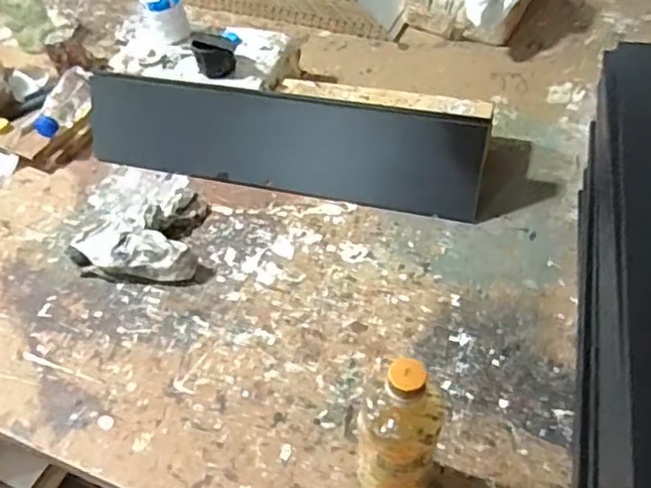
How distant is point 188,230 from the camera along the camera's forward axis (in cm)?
95.2

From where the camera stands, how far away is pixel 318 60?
1249 mm

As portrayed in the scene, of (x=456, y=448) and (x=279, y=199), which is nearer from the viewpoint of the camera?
(x=456, y=448)

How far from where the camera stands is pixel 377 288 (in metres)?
0.834

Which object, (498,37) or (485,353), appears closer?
(485,353)

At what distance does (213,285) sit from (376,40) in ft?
2.122

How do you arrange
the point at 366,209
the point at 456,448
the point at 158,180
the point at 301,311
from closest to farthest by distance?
the point at 456,448 → the point at 301,311 → the point at 366,209 → the point at 158,180

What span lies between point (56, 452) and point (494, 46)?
99.8 centimetres

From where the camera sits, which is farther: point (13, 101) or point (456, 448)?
point (13, 101)

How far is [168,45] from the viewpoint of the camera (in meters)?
1.113

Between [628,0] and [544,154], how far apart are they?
508 mm

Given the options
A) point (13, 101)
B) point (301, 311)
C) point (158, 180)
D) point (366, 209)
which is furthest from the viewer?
point (13, 101)

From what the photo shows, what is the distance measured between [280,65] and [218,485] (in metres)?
0.699

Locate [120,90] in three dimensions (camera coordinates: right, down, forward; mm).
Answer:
(-338, -252, 1067)

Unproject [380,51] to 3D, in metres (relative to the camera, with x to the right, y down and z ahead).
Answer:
(0.107, -0.371, 1.239)

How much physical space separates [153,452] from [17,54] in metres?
1.143

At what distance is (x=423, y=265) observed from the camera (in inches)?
33.87

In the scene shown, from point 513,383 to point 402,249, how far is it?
0.249 m

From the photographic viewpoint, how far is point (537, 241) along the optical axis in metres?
0.876

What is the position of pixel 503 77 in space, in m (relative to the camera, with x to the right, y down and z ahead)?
(0.319, -0.297, 1.140)

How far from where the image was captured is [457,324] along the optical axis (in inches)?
30.87

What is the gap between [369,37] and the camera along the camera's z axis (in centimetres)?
125.6

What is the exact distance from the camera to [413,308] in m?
0.808
